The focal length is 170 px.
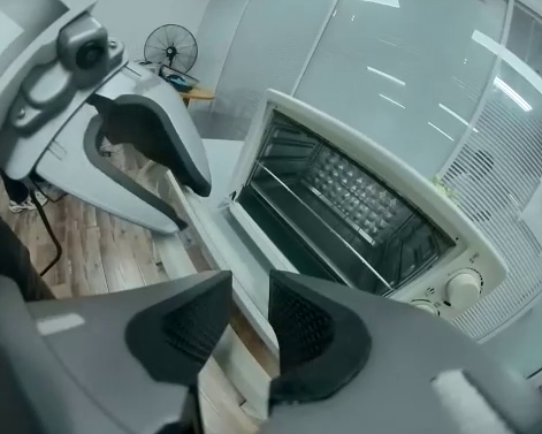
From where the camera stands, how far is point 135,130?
0.102m

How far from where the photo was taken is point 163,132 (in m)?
0.096

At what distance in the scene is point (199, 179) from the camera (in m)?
0.116

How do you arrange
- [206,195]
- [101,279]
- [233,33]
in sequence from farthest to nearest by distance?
[233,33]
[101,279]
[206,195]

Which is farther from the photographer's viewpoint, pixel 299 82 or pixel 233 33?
pixel 233 33

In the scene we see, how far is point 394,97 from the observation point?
0.736m

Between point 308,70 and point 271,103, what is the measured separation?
3.747 ft

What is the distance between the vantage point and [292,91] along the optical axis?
1.099 m

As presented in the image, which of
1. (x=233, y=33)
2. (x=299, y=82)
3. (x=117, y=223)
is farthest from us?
(x=233, y=33)

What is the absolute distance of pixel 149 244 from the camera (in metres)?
0.959

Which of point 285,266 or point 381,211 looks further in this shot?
point 381,211

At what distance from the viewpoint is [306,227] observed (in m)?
0.330

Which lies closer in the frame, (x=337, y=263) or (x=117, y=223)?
(x=337, y=263)

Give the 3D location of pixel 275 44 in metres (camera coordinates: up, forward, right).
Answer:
(1.415, 1.029, 0.080)

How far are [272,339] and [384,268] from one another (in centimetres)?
23.4

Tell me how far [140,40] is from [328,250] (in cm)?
319.9

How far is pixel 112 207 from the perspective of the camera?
76 mm

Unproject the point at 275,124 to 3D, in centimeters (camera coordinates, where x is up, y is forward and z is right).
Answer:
(16.3, 28.3, 1.1)

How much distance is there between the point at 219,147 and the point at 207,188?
56.3 centimetres

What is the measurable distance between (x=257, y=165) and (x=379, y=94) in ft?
3.243

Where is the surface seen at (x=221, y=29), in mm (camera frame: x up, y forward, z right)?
(2226, 1306, -541)

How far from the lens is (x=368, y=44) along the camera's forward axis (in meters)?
0.681

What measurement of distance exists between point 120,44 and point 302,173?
0.476 metres
